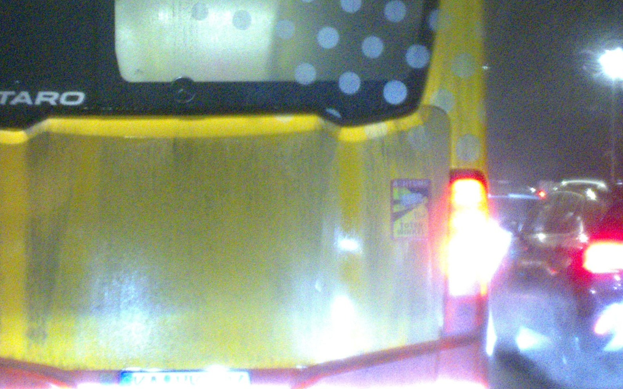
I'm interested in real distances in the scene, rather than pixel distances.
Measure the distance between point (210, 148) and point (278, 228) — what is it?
42cm

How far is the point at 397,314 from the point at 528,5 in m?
1.32

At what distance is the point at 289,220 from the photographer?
5.39 meters

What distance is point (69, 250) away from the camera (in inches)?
210

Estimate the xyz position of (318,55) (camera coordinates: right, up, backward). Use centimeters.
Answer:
(3, 55, -541)

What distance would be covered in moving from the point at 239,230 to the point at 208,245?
0.14 meters

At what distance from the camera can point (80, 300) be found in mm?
5344

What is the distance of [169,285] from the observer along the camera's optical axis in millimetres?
5363

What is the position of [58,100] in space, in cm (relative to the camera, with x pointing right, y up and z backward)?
(-100, 37, -533)

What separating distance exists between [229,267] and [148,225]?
0.36 metres

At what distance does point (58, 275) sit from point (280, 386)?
988 millimetres

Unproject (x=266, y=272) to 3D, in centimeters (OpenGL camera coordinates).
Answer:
(-18, -31, -535)

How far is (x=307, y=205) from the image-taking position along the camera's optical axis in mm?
5404

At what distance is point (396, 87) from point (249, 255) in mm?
892

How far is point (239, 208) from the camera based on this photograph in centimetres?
537

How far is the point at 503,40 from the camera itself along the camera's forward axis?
5.44m

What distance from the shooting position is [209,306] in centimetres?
536

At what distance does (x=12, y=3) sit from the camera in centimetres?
536
